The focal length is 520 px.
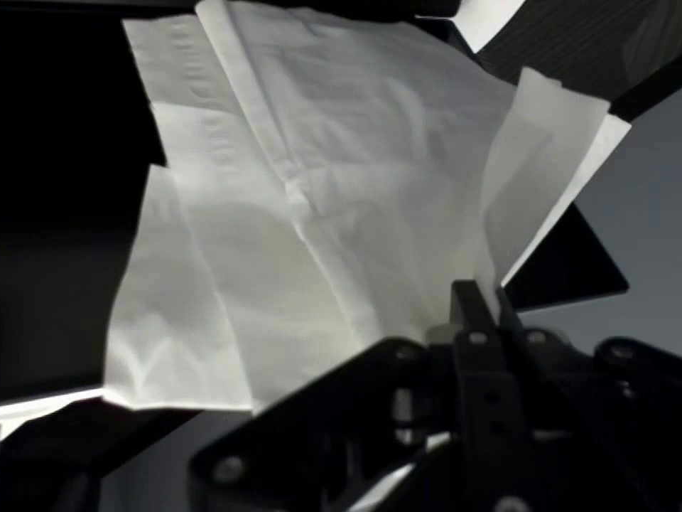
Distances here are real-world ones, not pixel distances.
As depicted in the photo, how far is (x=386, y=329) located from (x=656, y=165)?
5.130 feet

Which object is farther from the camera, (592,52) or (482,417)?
(592,52)

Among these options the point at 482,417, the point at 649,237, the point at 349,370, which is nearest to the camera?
the point at 482,417

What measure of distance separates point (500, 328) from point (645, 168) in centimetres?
157.7

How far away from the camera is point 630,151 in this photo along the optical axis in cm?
149.0

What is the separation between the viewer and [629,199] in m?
1.444

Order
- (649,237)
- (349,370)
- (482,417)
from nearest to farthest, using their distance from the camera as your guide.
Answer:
(482,417), (349,370), (649,237)

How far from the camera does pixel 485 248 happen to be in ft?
0.534

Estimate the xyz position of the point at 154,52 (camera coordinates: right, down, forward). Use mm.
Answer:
(-97, -106, 280)

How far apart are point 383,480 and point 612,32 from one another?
1584mm

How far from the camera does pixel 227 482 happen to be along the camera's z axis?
0.084 meters

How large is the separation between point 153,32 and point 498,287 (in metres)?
0.242

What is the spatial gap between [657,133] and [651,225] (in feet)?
0.945

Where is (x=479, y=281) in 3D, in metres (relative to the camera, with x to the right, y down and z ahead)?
(0.043, 0.008, 0.160)

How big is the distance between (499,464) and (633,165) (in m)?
1.649

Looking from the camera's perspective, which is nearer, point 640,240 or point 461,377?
point 461,377

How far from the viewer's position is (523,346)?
0.121 metres

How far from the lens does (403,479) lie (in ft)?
0.283

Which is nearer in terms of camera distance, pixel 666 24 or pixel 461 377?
pixel 461 377

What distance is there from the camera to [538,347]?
0.120m

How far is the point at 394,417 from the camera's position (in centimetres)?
12.2

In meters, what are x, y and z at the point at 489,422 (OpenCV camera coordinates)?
(0.026, 0.029, 0.088)

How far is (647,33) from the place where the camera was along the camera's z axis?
1388 mm
